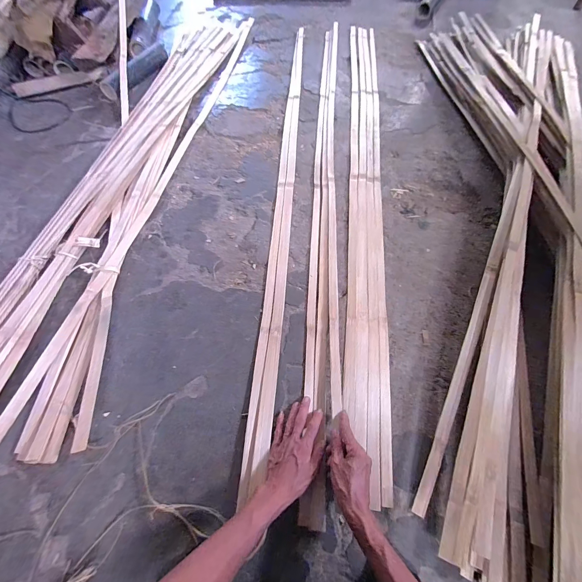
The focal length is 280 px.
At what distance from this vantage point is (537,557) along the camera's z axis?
441 millimetres

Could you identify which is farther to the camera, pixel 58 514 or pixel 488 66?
pixel 488 66

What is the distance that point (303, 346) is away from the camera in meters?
0.645

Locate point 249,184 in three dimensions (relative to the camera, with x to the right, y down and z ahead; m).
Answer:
(-0.133, -0.340, 0.909)

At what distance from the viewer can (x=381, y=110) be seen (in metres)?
1.072

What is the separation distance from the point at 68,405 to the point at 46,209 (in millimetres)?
630

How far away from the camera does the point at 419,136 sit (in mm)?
1003

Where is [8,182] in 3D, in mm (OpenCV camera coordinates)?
(-880, -337, 884)

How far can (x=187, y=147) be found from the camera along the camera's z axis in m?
1.007

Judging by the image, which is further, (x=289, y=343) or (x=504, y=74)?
(x=504, y=74)

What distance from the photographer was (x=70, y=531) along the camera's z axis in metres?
0.495

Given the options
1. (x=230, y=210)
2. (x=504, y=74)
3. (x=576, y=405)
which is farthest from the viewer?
(x=504, y=74)

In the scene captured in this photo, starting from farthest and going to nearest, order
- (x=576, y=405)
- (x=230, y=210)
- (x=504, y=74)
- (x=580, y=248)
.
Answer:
(x=504, y=74), (x=230, y=210), (x=580, y=248), (x=576, y=405)

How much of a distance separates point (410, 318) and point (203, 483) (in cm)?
55.0

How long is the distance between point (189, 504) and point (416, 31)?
2.056 meters

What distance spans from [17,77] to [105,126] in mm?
459

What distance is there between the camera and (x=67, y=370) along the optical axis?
0.608 metres

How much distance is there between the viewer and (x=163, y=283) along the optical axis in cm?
73.4

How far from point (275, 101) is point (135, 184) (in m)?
0.650

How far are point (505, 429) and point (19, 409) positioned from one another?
0.897m

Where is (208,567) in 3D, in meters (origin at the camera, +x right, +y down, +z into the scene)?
(-0.103, 0.345, 0.354)

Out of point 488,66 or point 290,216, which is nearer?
point 290,216

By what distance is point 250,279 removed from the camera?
2.426 feet
